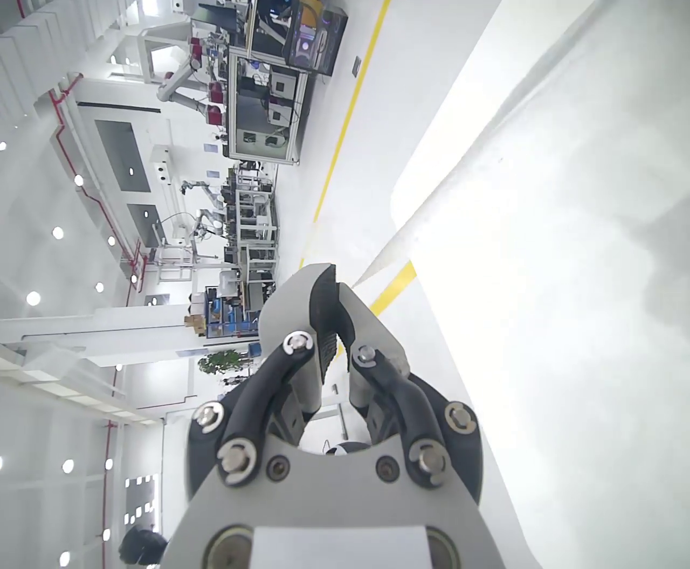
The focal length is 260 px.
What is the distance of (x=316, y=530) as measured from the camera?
0.049 meters

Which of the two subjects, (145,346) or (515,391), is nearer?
(515,391)

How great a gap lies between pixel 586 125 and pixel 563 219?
0.085m

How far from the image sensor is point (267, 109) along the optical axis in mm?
2760

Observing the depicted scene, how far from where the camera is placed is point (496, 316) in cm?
31.0

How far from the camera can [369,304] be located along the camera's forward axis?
1.826 metres

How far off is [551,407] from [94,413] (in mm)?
7782

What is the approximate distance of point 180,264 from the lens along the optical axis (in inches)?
200.53

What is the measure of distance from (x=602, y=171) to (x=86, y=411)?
7805 mm

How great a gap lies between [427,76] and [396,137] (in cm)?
31.8

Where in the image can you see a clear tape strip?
(384,258)

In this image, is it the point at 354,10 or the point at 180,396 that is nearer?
the point at 354,10

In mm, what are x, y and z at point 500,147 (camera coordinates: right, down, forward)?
(194, -165, 293)

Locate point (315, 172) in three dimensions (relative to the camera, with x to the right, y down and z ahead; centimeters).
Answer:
(-21.3, -118.6, 265.5)

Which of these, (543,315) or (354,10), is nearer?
(543,315)

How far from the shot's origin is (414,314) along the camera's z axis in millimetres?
1401

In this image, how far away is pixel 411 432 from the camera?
66 mm

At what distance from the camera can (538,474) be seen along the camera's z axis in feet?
0.859
